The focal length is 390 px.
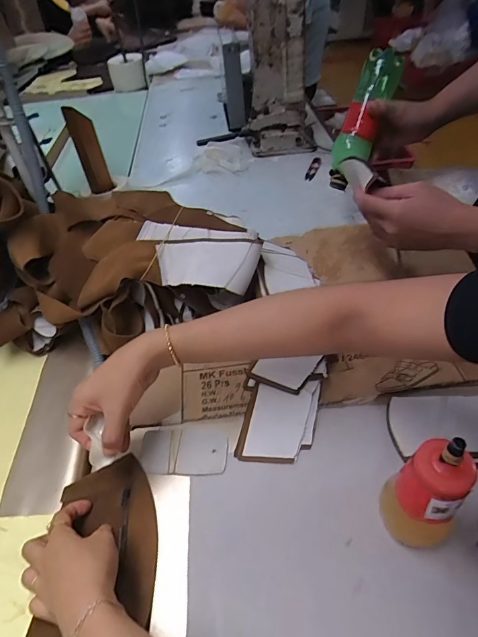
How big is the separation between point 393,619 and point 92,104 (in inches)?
57.60

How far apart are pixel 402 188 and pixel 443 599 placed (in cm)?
42.5

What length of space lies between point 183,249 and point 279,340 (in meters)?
0.220

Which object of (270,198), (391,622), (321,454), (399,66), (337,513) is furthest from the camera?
(270,198)

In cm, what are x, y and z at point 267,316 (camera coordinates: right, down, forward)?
(2.8, -0.2, 38.4)

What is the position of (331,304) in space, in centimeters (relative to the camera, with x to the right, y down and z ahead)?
(8.6, -1.3, 36.7)

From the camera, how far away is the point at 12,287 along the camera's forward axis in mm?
556

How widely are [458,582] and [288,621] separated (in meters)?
0.156

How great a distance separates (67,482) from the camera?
0.448 m

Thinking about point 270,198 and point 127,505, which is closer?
point 127,505

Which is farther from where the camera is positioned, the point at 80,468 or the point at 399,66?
the point at 399,66

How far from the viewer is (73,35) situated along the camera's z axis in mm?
1760

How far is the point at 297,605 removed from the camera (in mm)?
361

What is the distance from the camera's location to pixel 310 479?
439mm

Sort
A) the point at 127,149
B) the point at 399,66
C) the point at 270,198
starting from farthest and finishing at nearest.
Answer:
the point at 127,149 > the point at 270,198 > the point at 399,66

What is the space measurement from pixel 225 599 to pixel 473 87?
2.545ft

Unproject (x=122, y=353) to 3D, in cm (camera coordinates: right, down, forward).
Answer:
(-11.8, 3.6, 39.8)

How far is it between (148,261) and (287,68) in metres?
0.607

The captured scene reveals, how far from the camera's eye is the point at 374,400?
1.630ft

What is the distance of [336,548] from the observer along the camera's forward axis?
391 millimetres

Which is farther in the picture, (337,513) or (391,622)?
(337,513)

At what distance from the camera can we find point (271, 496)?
0.429 meters

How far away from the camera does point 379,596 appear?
14.15 inches
